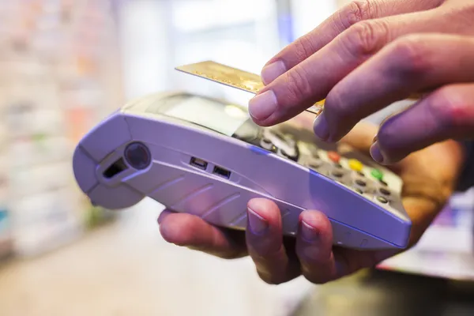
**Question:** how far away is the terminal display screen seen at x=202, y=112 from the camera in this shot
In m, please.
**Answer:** 0.286 meters.

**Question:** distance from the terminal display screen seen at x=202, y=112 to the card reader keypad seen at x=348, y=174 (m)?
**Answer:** 0.081 meters.

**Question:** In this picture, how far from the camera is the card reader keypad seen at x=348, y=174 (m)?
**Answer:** 0.282 meters.

